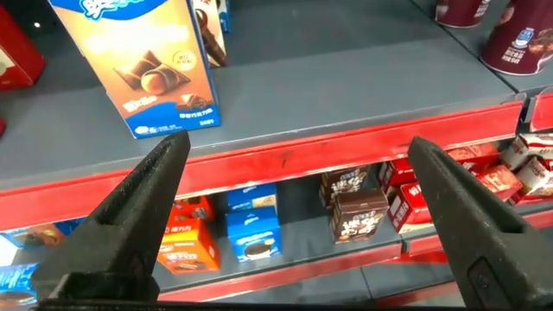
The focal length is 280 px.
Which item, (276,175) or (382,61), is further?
(382,61)

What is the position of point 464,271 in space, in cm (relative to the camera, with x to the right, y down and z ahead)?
(5.7, 3.4, 8.5)

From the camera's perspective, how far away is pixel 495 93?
0.304 m

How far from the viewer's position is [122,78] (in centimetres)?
23.8

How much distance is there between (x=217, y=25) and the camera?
31.9 cm

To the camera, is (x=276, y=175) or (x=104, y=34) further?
(x=276, y=175)

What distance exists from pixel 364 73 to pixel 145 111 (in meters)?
0.244

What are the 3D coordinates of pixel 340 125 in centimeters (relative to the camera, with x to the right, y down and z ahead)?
(6.6, -3.3, 28.8)

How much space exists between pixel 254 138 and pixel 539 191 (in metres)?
0.697

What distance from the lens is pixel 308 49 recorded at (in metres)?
0.376

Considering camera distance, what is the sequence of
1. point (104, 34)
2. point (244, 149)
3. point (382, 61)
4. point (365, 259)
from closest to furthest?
point (104, 34) < point (244, 149) < point (382, 61) < point (365, 259)

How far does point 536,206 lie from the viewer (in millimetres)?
667

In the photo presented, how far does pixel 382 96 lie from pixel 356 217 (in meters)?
0.307

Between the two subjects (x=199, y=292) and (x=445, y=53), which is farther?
(x=199, y=292)

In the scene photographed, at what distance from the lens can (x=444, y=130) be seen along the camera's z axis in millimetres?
298

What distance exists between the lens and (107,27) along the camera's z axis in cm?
20.4

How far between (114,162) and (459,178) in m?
0.287

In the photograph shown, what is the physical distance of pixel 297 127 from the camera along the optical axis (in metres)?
0.288

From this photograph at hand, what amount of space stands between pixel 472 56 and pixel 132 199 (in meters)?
0.412

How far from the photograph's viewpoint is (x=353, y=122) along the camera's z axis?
28.9 cm

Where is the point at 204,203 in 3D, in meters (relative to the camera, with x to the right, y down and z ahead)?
(-0.158, 0.101, 0.628)

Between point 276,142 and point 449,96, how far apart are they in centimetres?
19.5

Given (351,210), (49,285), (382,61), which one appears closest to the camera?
(49,285)
